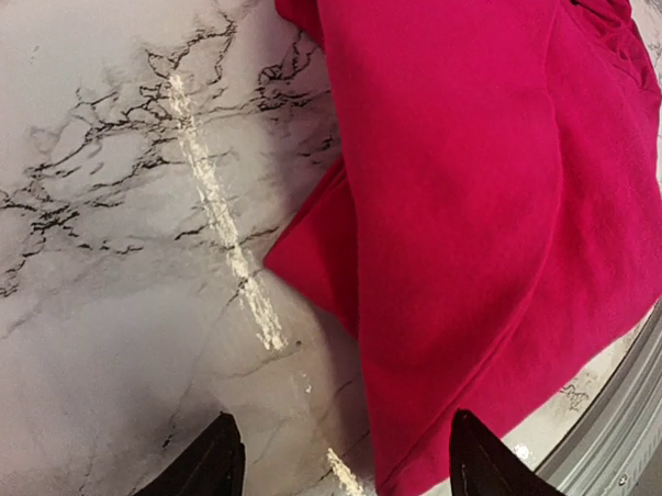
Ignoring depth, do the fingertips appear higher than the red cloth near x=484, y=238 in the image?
nope

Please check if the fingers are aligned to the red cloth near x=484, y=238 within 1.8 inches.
nope

